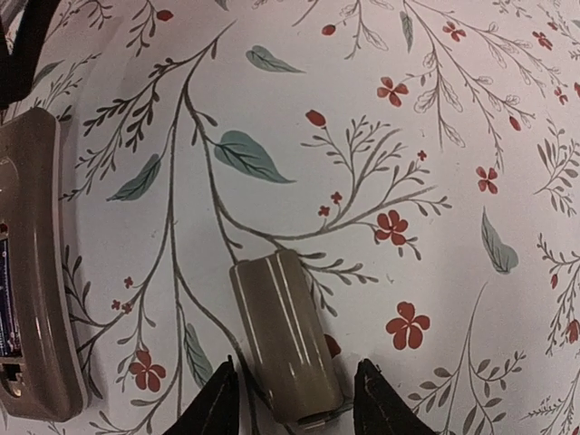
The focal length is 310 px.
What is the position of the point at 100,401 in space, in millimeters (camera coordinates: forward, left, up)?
(91, 76, -74)

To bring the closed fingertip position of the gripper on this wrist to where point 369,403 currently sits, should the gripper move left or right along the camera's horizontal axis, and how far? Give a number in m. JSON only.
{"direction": "right", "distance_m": 0.019}

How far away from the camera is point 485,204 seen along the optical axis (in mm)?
108

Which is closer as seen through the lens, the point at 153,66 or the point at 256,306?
the point at 256,306

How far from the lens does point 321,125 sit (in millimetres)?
114

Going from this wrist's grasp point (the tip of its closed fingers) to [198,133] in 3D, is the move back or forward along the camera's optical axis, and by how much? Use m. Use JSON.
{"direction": "forward", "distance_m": 0.020}

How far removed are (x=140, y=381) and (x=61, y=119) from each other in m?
0.123

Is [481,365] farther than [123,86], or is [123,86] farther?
[123,86]

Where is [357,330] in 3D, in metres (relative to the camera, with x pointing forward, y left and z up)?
(0.099, -0.023, -0.039)

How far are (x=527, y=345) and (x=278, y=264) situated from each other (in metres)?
0.112

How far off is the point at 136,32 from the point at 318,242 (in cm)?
13.7

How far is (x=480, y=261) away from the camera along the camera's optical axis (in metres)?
0.104

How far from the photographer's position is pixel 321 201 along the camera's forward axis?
0.108m

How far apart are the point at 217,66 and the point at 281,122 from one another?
1.58 inches

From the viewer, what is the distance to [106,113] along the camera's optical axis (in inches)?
4.54

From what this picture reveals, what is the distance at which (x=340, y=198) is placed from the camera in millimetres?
108

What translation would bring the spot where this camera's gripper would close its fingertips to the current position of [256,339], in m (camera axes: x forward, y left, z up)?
(0.000, 0.012, 0.013)

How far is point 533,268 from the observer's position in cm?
10.3

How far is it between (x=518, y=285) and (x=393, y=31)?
0.128m

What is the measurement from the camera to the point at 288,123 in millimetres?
114

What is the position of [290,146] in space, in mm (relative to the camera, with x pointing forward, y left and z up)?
(112, 0, 25)

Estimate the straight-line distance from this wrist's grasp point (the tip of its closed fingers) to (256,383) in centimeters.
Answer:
1.5

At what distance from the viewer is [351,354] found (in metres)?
0.097

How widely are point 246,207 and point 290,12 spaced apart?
9.8 cm

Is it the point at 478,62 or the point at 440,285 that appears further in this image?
the point at 478,62
